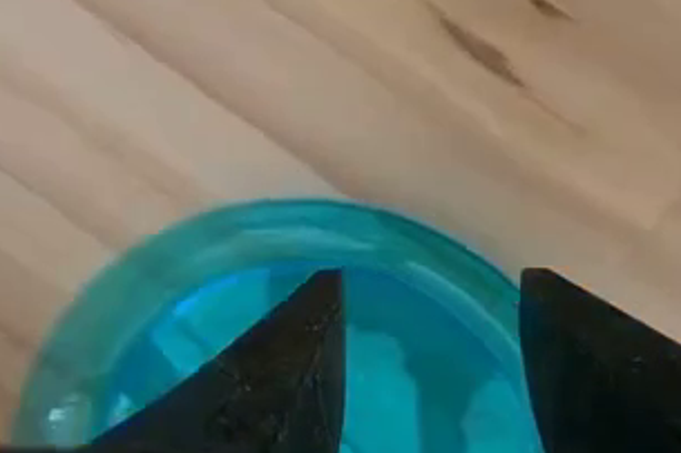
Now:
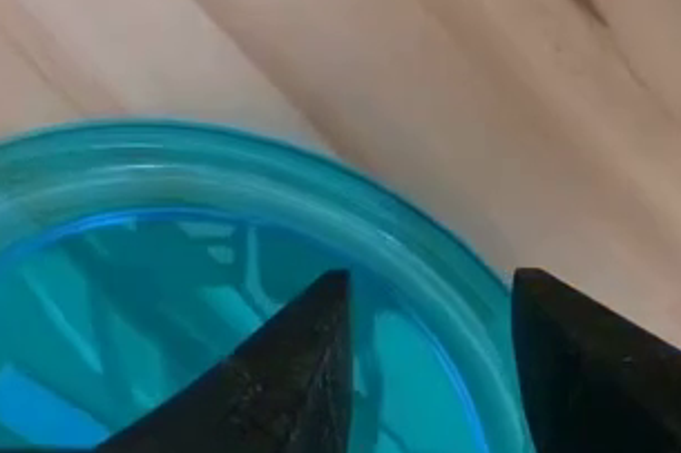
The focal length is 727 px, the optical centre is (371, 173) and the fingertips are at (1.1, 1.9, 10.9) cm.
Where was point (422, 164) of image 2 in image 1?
[425, 199]
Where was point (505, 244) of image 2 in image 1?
[504, 247]
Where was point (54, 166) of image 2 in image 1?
[175, 250]
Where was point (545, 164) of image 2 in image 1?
[510, 183]
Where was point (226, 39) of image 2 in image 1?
[270, 139]
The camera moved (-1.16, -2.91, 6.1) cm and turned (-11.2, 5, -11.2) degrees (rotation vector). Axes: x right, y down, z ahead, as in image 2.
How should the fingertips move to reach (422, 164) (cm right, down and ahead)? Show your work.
Match in image 1: (425, 199)
Lens distortion: small
Corrected for the turn = (425, 199) rotated by (11.2, -5, 11.2) degrees = (370, 61)
Disparity in y = 61 - 164 = -103 px
Pixels from centre = 61 - 173 = -112 px
Depth = (focal length * move down - pixels from centre * move ahead) / disparity = (727 * (-2.91) - (-112) * 6.1) / (-103) = (-2115.57 - (-683.2)) / (-103) = -1432.37 / (-103) = 13.9 cm
Right of the camera = (x - centre x) * depth / focal length = (422 - 371) * 13.9 / 727 = 1.0 cm
Down from the camera = (y - centre y) * depth / focal length = (164 - 173) * 13.9 / 727 = -0.2 cm
From the fingertips = (right, down, depth) - fingertips = (1.0, -0.2, 13.9) - (1.1, 1.9, 10.9) = (-0.1, -2.1, 3.0) cm
Would closing now pinch that exact spot? no
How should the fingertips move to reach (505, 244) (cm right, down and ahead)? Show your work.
Match in image 1: (504, 247)
Lens distortion: small
Corrected for the turn = (504, 247) rotated by (11.2, -5, 11.2) degrees = (436, 123)
Disparity in y = 123 - 244 = -121 px
Pixels from centre = 123 - 173 = -50 px
Depth = (focal length * move down - pixels from centre * move ahead) / disparity = (727 * (-2.91) - (-50) * 6.1) / (-121) = (-2115.57 - (-305)) / (-121) = -1810.57 / (-121) = 15.0 cm
Right of the camera = (x - centre x) * depth / focal length = (505 - 371) * 15.0 / 727 = 2.8 cm
Down from the camera = (y - centre y) * depth / focal length = (244 - 173) * 15.0 / 727 = 1.5 cm
From the fingertips = (right, down, depth) - fingertips = (2.8, 1.5, 15.0) - (1.1, 1.9, 10.9) = (1.7, -0.4, 4.1) cm
Would closing now pinch that exact spot? no
